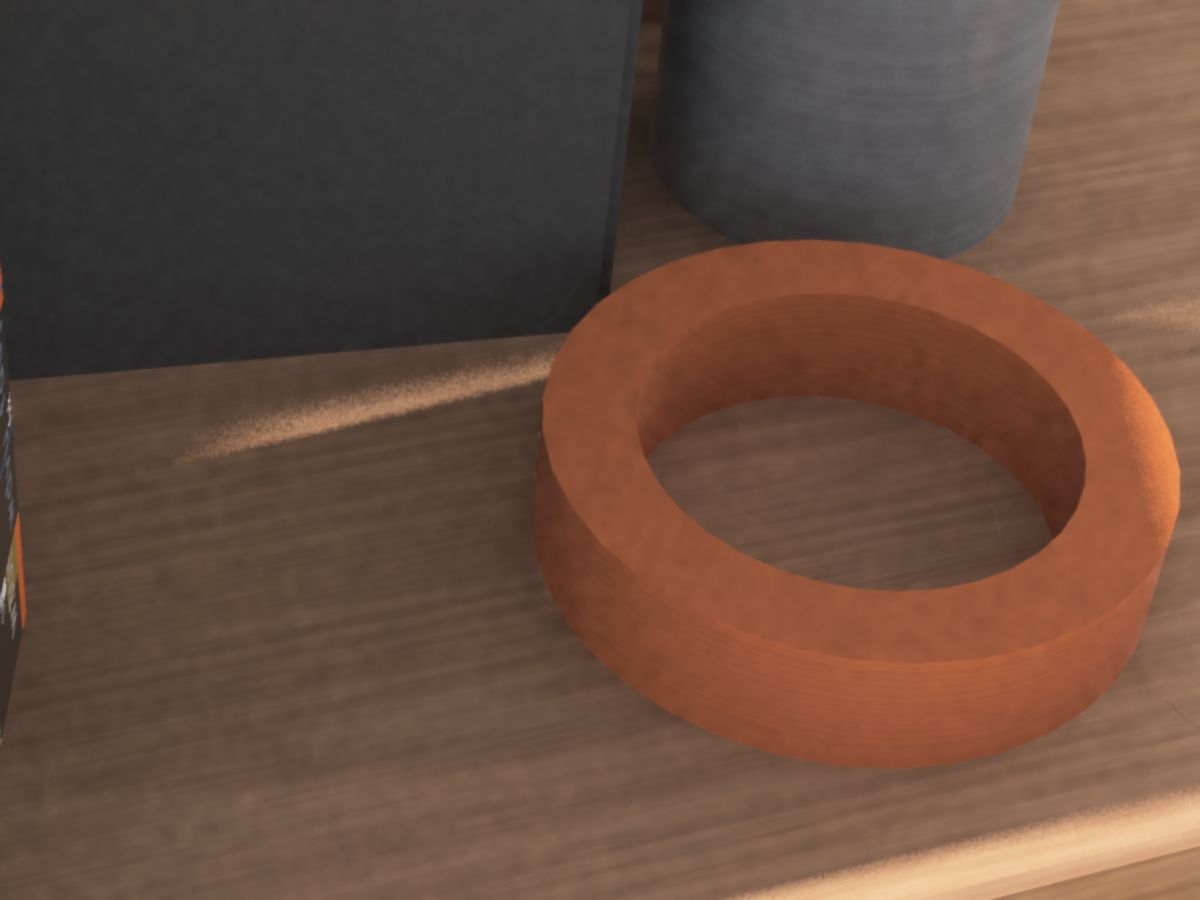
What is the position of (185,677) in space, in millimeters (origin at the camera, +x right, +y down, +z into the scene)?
(-66, 36, 431)

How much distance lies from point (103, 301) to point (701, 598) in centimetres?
12.7

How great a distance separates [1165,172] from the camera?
1.849ft

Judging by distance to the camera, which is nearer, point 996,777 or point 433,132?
point 996,777

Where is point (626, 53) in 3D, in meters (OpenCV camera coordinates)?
(0.005, -0.069, 0.472)

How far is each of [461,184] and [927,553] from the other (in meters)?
0.104

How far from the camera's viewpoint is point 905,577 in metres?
0.464

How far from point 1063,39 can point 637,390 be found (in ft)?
0.623

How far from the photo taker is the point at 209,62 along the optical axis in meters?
0.448

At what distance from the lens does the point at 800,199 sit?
20.43 inches

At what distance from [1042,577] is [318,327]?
142 millimetres

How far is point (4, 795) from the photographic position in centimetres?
41.0

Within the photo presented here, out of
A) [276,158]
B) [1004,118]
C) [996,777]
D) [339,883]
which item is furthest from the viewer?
[1004,118]

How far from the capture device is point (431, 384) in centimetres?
49.1

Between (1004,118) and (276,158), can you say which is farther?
(1004,118)

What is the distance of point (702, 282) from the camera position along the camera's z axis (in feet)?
1.580

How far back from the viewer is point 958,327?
48.0 centimetres

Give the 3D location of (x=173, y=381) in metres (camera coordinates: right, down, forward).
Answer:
(-0.077, -0.012, 0.486)

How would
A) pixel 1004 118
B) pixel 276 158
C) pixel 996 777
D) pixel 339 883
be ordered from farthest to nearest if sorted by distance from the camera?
1. pixel 1004 118
2. pixel 276 158
3. pixel 996 777
4. pixel 339 883

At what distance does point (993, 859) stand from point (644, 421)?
0.102 meters

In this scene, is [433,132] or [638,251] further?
[638,251]

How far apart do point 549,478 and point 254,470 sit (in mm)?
58

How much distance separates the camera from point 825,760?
429 millimetres
